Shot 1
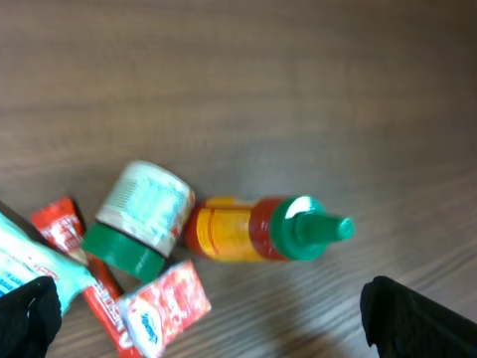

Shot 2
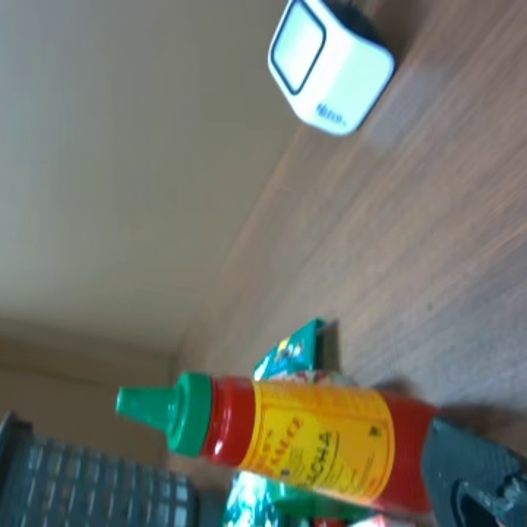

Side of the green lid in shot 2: left.
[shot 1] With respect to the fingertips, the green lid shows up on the left side of the frame.
